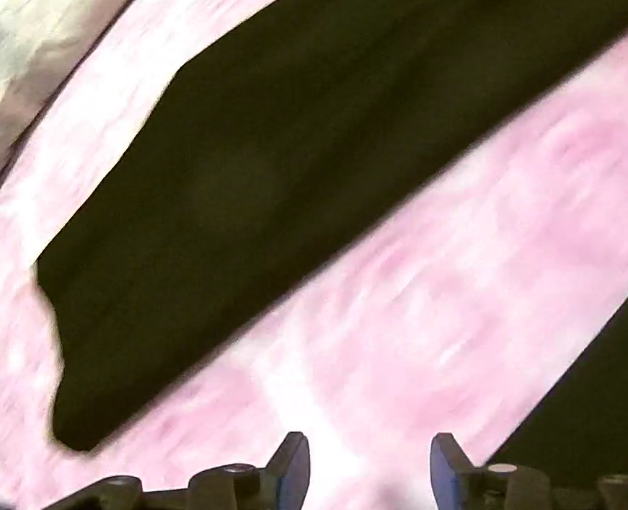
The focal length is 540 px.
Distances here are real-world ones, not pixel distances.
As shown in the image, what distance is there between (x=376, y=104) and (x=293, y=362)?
15.3cm

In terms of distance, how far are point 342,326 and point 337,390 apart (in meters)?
0.033

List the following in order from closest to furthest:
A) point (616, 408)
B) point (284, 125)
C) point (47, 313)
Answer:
1. point (616, 408)
2. point (284, 125)
3. point (47, 313)

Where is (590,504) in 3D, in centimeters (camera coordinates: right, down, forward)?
(4.9, 4.4, 8.1)

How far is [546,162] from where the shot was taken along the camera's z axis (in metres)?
0.245

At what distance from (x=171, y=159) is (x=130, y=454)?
0.208 m

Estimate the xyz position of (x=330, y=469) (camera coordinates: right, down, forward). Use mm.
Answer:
(7, 106, 255)

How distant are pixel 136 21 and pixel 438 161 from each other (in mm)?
419

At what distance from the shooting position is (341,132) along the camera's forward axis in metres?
0.312

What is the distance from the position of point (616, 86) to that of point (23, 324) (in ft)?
1.686

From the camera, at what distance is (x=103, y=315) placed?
0.378 m

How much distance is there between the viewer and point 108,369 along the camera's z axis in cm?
35.6

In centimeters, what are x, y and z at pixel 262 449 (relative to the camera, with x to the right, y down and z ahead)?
(-2.9, 10.3, 27.8)

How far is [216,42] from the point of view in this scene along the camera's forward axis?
0.400 metres

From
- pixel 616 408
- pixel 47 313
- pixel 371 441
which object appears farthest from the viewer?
pixel 47 313

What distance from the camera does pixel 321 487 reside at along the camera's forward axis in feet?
0.835

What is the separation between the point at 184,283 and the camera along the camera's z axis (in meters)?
0.341

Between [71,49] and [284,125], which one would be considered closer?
[284,125]

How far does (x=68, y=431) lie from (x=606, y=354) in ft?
1.162

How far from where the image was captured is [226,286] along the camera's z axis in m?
0.321

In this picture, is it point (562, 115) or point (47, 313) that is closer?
point (562, 115)

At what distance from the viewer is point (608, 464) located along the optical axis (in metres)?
0.177

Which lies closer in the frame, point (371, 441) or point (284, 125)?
point (371, 441)
